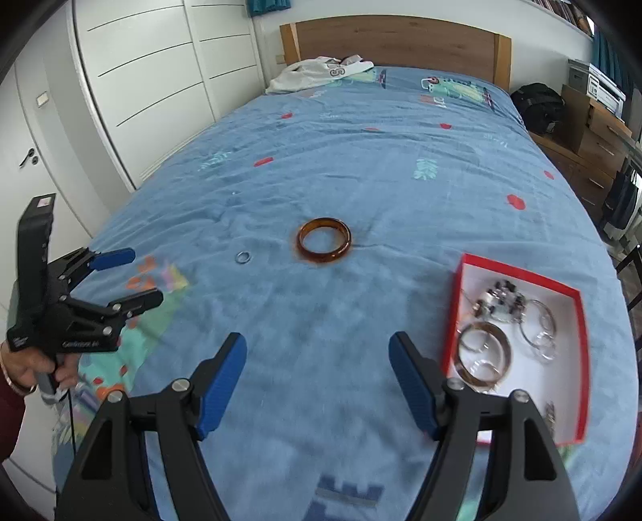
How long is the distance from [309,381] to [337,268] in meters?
0.142

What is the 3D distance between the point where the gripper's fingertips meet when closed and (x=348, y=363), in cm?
12.3

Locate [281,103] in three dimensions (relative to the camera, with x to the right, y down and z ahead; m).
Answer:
(-0.155, -0.724, 0.891)

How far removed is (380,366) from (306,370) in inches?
2.94

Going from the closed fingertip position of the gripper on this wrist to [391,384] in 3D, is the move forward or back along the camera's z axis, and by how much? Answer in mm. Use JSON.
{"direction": "forward", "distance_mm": 83}

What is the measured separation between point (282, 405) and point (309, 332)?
0.085 meters

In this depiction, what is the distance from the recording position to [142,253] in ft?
1.297

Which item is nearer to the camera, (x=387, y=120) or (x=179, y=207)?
(x=179, y=207)

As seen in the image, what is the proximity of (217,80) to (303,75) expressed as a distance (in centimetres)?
58.1

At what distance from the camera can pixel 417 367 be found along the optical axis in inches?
3.28

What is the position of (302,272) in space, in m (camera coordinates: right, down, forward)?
(-0.019, 0.003, 0.313)

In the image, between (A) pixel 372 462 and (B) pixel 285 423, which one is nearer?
(A) pixel 372 462

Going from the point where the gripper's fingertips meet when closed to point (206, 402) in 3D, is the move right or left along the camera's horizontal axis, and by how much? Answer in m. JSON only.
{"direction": "left", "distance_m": 0.038}

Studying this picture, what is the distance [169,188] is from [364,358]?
614 mm

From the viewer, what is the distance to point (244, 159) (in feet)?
1.789

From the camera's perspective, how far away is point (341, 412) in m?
0.205

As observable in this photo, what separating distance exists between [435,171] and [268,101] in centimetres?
96.9

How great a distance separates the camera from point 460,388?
0.221 feet

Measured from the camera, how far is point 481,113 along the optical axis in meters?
0.713

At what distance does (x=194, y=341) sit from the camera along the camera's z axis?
0.277m

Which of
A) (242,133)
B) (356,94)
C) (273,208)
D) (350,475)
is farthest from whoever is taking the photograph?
(356,94)

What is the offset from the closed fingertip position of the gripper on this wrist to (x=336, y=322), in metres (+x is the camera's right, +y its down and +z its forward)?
(0.020, 0.020, 0.136)

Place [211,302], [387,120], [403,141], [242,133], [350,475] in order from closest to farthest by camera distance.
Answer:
[350,475], [211,302], [403,141], [387,120], [242,133]

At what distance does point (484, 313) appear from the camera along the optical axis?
0.775 feet

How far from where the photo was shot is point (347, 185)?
41.3cm

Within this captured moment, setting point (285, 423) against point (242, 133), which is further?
point (242, 133)

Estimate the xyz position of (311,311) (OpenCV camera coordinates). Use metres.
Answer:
(-0.007, 0.048, 0.278)
